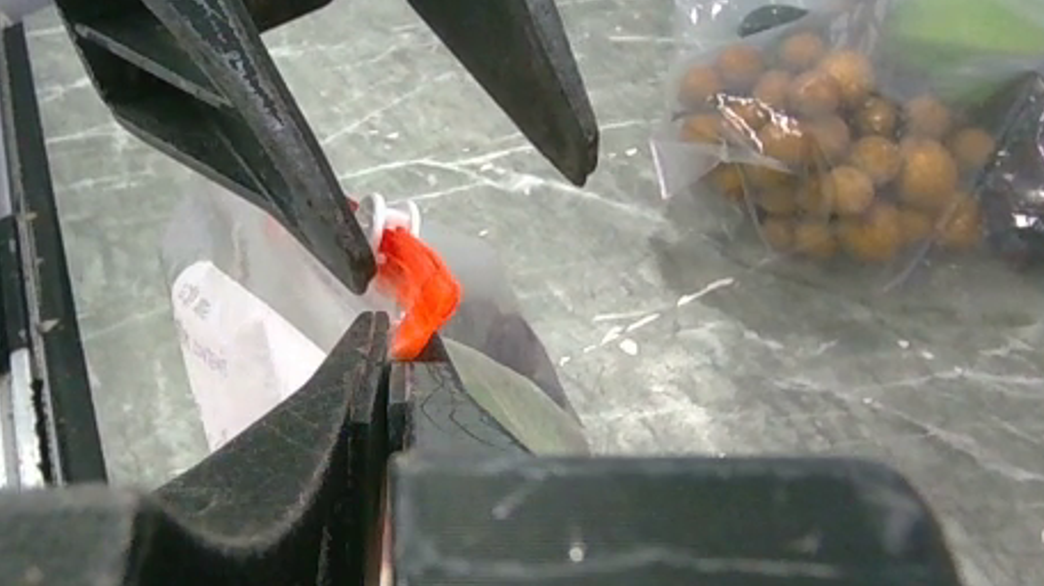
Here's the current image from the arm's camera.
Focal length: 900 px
If the photo is rotated 90 degrees clockwise, which ends up farther right: the white label at 248,360 or the tan round fruit at 930,177? Return JSON.
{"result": "the tan round fruit"}
Sorting objects by depth in ascending order, with depth measured from the camera, which comes last, the white label at 248,360 or the tan round fruit at 930,177? Return JSON.
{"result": "the tan round fruit"}
Treating the image as a 2D array with row 0 at the bottom, is the white label at 248,360 in a lower-numbered row than the tan round fruit at 930,177? Return JSON.
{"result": "yes"}
If a cord tied at the lens exactly reached the white label at 248,360, would it be too short for the tan round fruit at 930,177? Return JSON.
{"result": "yes"}
Does the tan round fruit at 930,177 come before or after the image centre in a right-to-left scan? Return JSON.
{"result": "before"}
